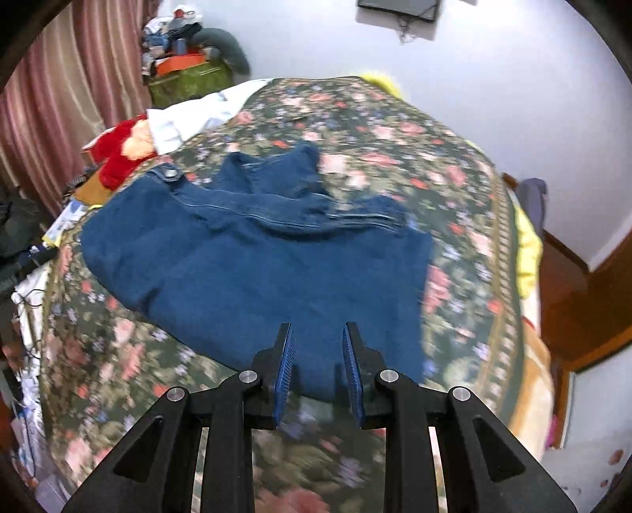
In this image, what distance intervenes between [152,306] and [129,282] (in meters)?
0.05

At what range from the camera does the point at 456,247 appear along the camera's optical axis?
0.28m

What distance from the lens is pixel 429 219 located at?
0.30 meters

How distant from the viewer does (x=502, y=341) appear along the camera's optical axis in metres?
0.21

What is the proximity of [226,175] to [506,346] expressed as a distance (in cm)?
45.3

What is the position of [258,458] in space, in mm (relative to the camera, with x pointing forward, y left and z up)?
(146, 48, -156)

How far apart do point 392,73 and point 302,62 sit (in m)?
0.55

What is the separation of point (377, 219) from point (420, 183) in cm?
14.4

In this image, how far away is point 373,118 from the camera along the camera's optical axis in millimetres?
530

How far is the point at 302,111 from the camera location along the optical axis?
523 mm

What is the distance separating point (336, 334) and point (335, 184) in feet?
0.73

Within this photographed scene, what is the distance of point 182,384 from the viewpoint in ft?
0.65

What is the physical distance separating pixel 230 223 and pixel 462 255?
0.30 m

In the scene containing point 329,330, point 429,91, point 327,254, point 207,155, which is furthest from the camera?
point 429,91

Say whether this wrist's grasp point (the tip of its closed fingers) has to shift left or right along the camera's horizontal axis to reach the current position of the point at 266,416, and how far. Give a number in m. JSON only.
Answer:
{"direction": "left", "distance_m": 0.017}

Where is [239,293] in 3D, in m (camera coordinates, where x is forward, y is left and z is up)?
(0.243, 0.082, -0.029)

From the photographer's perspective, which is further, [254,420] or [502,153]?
[502,153]

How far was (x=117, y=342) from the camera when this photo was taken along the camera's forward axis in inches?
9.82

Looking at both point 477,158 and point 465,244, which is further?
point 477,158

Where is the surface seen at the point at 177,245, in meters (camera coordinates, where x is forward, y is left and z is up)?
(0.278, 0.183, 0.026)

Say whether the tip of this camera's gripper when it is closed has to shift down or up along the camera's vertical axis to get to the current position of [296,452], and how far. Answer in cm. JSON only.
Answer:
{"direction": "down", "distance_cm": 11.6}

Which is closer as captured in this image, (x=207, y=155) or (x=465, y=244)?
(x=465, y=244)

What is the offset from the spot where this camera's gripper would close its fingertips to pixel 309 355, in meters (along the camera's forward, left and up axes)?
(0.062, 0.008, -0.038)

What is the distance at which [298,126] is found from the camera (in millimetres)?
500

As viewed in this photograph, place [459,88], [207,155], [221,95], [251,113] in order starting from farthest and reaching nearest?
[459,88], [221,95], [251,113], [207,155]

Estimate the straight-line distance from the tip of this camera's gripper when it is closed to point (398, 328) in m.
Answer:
0.10

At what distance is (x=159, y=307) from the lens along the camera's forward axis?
9.16 inches
